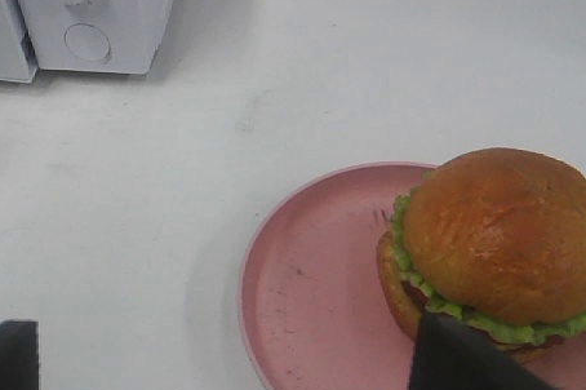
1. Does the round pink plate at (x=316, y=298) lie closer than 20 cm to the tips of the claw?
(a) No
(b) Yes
a
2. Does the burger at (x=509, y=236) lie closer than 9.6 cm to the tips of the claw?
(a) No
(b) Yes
a
